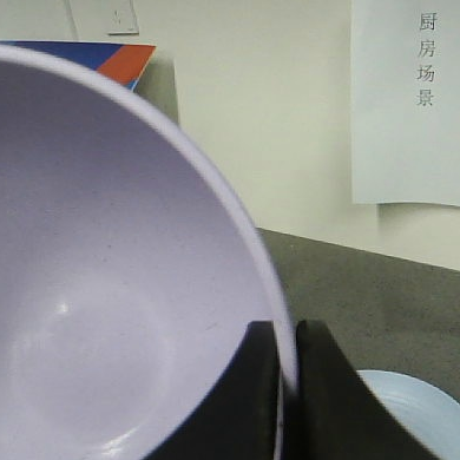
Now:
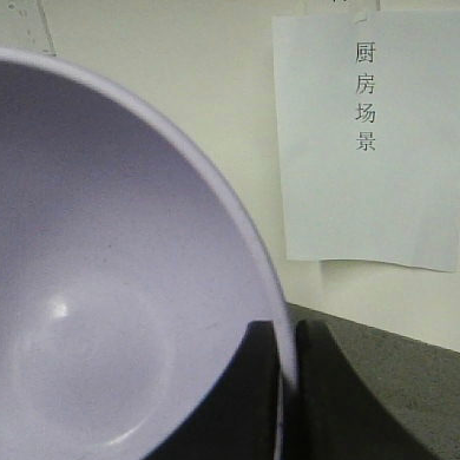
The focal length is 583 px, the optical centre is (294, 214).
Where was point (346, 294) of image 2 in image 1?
[400, 235]
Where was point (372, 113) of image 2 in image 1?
[431, 73]
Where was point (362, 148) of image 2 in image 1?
[421, 103]
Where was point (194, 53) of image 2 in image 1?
[270, 28]
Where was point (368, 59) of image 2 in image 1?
[430, 27]
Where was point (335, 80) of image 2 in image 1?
[401, 46]
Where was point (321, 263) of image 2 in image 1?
[379, 207]
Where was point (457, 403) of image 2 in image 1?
out of view
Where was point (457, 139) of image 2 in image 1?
out of view
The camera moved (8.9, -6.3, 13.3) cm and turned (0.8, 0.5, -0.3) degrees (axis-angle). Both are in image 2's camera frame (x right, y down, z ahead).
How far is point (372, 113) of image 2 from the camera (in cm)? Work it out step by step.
Same point in image 1: (431, 73)
Lens distortion: small
Corrected for the turn = (431, 73) rotated by (-0.8, -0.5, 0.3) degrees = (426, 83)
Shift in x = 426 - 372 = 54 px
Pixels from centre = 426 - 294 = 132 px
Depth = (focal length * move right - pixels from centre * move ahead) / shift = (583 * 8.9 - 132 * 13.3) / 54 = (5188.7 - 1755.6) / 54 = 3433.1 / 54 = 63.6 cm
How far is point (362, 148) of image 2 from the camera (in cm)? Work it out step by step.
Same point in image 1: (421, 103)
Lens distortion: small
Corrected for the turn = (421, 103) rotated by (-0.8, -0.5, 0.3) degrees = (416, 112)
Shift in x = 416 - 362 = 54 px
Pixels from centre = 416 - 294 = 122 px
Depth = (focal length * move right - pixels from centre * move ahead) / shift = (583 * 8.9 - 122 * 13.3) / 54 = (5188.7 - 1622.6) / 54 = 3566.1 / 54 = 66.0 cm
